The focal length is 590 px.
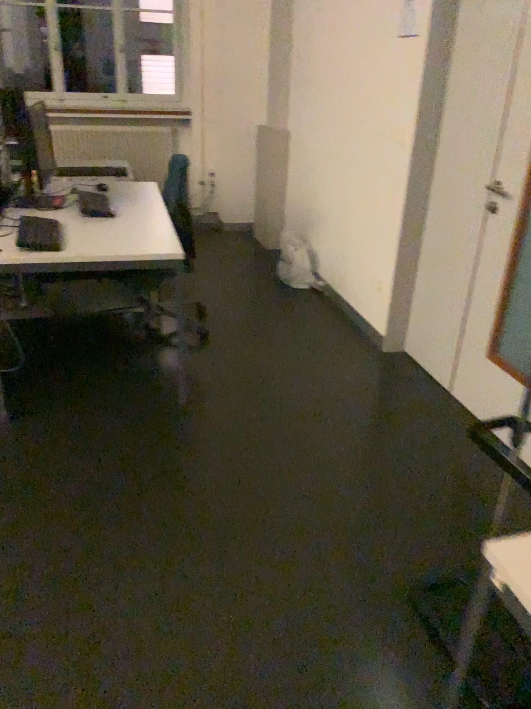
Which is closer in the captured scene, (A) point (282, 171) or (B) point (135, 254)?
(B) point (135, 254)

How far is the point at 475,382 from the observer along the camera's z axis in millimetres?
2650

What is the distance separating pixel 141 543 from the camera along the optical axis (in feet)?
6.27

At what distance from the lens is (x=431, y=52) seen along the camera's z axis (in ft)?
8.74

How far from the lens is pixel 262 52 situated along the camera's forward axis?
493 centimetres

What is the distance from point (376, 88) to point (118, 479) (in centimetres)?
240

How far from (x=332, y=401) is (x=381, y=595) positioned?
44.7 inches

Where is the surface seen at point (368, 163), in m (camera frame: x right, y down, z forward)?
(0.59, -1.04, 3.32)

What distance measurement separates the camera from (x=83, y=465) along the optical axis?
2.27 m

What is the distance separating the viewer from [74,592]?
1.72 m

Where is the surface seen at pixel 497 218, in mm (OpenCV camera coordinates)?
(966, -529, 2432)

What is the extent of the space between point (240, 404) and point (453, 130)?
62.3 inches

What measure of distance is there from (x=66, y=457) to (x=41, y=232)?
0.96m

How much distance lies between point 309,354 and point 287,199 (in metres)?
1.93

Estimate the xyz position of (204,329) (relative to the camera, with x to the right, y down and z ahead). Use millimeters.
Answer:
(-354, -102, 3480)

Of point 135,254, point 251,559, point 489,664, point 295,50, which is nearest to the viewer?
point 489,664

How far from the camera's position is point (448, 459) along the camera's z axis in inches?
94.5

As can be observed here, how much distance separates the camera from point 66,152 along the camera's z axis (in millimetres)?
4410

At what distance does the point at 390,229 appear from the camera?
10.3 ft

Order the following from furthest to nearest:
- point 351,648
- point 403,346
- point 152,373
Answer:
point 403,346 → point 152,373 → point 351,648

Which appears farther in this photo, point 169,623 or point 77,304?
point 77,304

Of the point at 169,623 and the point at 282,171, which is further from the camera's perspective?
the point at 282,171

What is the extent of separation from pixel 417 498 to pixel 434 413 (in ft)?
2.16
